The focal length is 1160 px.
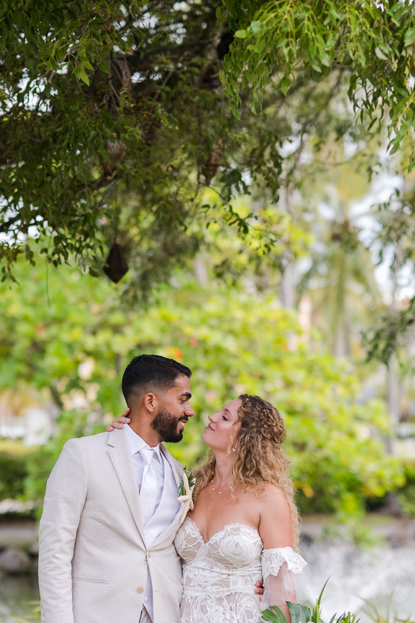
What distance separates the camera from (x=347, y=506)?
1657 cm

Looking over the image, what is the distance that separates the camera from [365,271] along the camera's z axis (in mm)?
34804

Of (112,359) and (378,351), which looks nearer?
(378,351)

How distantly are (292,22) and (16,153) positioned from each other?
2.29m

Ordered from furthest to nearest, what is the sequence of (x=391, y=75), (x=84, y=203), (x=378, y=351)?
1. (x=378, y=351)
2. (x=84, y=203)
3. (x=391, y=75)

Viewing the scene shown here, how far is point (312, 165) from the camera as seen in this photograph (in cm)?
1038

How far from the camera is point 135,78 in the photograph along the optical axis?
6.54m

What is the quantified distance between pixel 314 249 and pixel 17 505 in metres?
12.0

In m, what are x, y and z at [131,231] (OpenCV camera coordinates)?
(-0.64, -0.67, 9.75)

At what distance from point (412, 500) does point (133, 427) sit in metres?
23.9

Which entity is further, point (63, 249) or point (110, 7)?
point (63, 249)

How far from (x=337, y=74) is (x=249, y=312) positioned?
6482 millimetres

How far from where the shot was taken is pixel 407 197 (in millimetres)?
9539

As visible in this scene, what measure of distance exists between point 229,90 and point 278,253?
699 cm

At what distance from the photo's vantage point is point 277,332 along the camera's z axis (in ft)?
51.4

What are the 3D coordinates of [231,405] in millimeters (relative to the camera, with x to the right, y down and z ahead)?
(95, 372, 4581)

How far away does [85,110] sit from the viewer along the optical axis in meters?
5.21

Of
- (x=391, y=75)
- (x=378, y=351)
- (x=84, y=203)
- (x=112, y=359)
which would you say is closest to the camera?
(x=391, y=75)

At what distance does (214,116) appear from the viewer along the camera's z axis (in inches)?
259

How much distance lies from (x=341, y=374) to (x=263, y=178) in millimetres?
8473

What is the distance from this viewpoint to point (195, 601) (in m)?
4.46

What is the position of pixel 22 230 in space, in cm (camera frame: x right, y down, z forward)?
(-94, -41, 588)

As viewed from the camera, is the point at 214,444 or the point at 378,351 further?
the point at 378,351
